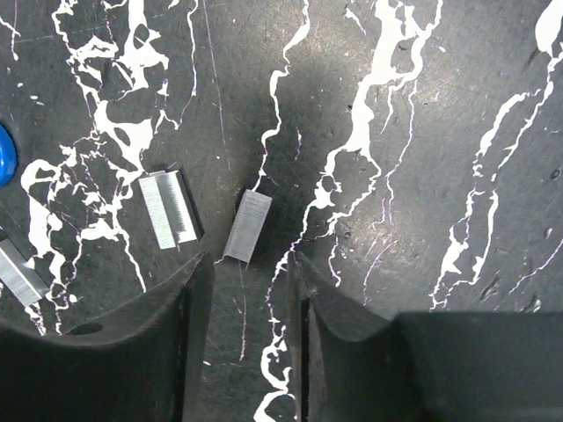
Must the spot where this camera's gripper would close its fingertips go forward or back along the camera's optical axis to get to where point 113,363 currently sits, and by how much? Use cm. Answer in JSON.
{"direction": "back", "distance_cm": 9.0}

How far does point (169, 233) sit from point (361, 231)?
87 mm

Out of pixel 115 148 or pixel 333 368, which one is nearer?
pixel 333 368

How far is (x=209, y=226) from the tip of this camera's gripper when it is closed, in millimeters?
39

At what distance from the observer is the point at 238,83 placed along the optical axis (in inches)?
6.24

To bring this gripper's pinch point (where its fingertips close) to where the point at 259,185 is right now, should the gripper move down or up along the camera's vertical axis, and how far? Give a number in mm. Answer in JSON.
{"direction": "up", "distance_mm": 31}

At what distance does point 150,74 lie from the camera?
160mm

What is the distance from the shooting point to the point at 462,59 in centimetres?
15.0

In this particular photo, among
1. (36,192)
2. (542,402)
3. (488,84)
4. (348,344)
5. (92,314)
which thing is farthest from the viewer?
(92,314)

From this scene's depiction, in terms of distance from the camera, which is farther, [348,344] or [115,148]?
[115,148]

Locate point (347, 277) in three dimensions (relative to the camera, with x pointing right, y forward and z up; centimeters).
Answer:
(3.1, 18.3, -3.2)

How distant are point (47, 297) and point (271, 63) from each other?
168 millimetres

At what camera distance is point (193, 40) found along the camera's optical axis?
15.4 centimetres

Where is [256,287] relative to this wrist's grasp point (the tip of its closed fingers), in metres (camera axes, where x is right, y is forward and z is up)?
(0.001, 0.040, -0.019)

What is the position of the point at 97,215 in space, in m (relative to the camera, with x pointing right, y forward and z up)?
(-0.090, 0.182, -0.002)

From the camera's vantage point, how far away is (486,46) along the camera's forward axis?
0.485ft

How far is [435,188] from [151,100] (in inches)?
5.04

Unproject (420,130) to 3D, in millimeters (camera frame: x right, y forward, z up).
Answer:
(57, 160, 33)

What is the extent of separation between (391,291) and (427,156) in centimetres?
6.5

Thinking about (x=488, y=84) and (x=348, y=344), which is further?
(x=488, y=84)

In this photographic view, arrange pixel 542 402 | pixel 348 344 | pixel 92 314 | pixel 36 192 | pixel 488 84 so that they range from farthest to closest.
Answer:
pixel 92 314 > pixel 36 192 > pixel 488 84 > pixel 348 344 > pixel 542 402

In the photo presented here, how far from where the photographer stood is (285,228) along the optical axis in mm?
177

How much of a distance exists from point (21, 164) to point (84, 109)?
0.146 ft

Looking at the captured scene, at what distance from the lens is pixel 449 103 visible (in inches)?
6.12

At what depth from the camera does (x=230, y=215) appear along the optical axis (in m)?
0.177

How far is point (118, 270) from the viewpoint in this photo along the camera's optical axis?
191 millimetres

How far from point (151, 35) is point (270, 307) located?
0.135 metres
